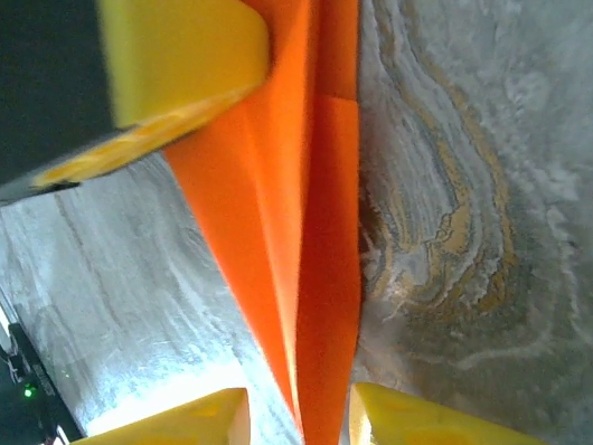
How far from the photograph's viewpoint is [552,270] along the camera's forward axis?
72 millimetres

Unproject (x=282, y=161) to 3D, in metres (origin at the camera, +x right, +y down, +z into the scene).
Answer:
(-0.003, -0.014, 0.105)

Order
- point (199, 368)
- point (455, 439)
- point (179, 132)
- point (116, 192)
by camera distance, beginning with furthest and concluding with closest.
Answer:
point (116, 192), point (199, 368), point (179, 132), point (455, 439)

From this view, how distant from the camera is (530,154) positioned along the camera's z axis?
0.07m

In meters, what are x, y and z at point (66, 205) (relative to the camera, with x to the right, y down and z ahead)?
(-0.133, -0.010, 0.252)

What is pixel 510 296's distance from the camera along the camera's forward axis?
0.254 feet

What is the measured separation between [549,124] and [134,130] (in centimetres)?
7.6

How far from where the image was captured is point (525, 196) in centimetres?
7.3

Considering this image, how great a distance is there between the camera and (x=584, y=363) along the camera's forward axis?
0.07 m

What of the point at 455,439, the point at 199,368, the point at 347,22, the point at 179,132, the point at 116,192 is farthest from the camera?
the point at 116,192

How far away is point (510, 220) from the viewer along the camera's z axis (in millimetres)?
75

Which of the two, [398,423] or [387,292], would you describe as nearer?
[398,423]

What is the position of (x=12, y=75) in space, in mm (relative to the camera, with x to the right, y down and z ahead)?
(-53, -28, 82)

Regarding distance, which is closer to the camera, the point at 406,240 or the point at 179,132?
the point at 406,240

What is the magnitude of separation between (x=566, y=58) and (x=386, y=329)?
6.2cm

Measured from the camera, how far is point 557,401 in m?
0.07

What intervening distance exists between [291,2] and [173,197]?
0.278ft

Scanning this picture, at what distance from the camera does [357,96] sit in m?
0.09

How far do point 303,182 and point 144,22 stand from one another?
0.147 ft

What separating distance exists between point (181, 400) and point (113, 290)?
0.234ft

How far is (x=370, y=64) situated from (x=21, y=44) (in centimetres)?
6.6

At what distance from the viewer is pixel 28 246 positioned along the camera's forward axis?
34.4 cm

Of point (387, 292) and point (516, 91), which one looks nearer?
point (516, 91)
